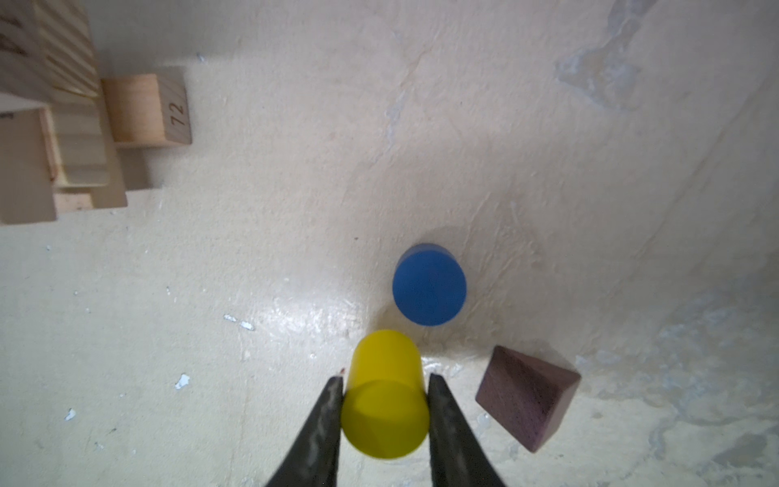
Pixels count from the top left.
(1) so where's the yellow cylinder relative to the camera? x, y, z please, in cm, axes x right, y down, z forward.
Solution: 0.0, 5.2, 8.7
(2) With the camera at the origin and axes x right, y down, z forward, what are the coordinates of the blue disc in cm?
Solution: 1.7, 1.6, 11.0
